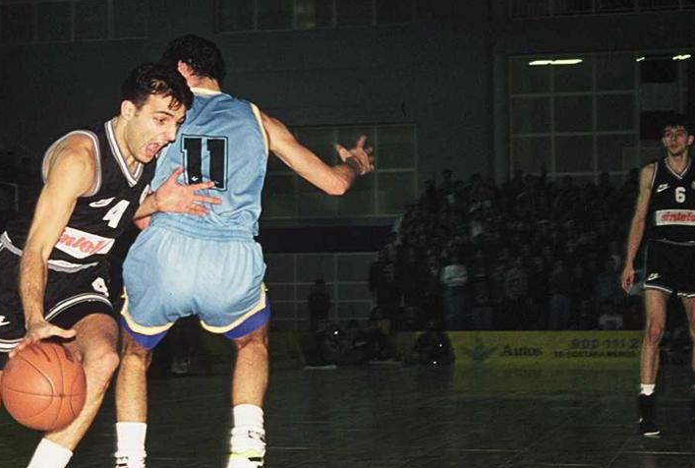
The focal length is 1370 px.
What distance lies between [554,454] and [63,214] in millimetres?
4338

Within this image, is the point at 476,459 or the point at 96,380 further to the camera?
the point at 476,459

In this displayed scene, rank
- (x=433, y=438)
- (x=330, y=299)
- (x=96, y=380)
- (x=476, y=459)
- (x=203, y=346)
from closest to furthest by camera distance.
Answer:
(x=96, y=380)
(x=476, y=459)
(x=433, y=438)
(x=203, y=346)
(x=330, y=299)

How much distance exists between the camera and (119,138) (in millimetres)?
4991

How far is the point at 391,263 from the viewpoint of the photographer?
25496 millimetres

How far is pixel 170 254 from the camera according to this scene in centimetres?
529

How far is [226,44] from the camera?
32.8 m

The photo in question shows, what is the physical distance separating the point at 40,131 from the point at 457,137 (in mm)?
10395

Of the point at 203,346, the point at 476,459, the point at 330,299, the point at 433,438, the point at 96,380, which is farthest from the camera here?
the point at 330,299

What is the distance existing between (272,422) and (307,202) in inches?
855

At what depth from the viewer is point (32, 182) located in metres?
31.9

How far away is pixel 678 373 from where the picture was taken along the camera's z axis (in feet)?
63.0

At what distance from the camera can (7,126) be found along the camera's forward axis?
111 ft

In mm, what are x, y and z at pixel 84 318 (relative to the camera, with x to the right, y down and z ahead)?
(-997, 319, 5130)

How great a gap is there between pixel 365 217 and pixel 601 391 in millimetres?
17596

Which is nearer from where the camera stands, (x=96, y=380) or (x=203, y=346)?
(x=96, y=380)

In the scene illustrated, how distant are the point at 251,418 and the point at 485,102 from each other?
26437 mm

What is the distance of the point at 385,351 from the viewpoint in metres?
23.9

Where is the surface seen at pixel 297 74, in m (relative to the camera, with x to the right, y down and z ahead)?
(-1.18, -3.77, 32.22)

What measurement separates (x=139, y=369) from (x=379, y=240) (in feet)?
85.7

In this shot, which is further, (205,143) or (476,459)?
(476,459)

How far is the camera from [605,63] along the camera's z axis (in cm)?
3127

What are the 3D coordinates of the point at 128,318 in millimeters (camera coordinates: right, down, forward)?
(-875, 336, 5420)
